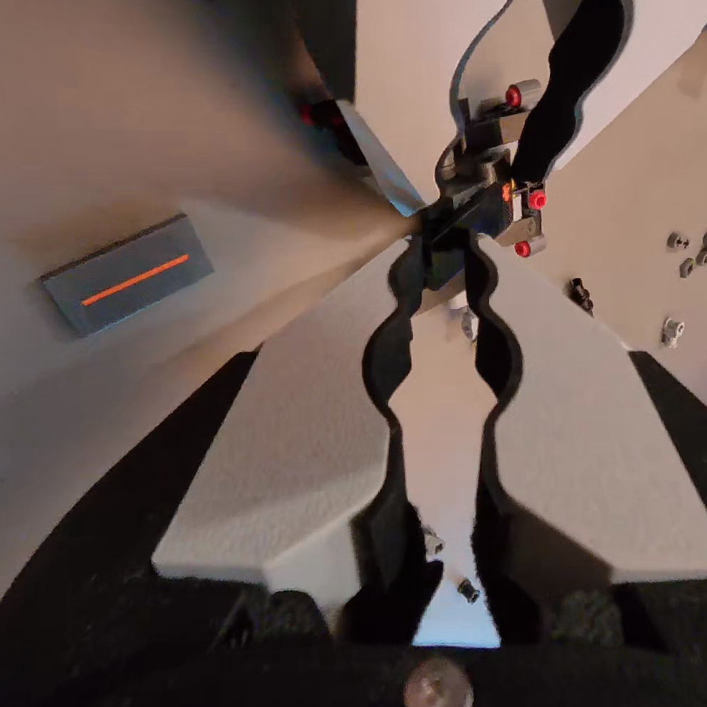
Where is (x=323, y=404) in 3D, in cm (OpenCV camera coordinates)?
(-0.3, 0.7, 8.7)

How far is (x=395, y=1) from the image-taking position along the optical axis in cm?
8.0

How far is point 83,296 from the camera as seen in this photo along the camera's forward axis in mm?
137

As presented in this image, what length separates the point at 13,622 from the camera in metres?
0.07

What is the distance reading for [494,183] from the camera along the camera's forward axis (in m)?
0.15

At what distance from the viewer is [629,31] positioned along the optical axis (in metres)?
0.10

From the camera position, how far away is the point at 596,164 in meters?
0.21

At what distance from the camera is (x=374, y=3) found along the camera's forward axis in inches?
3.15

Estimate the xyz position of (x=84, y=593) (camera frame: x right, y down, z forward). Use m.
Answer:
(-0.027, 0.024, 0.069)

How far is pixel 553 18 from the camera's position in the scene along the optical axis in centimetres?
12.7

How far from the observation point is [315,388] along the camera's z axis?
90 mm
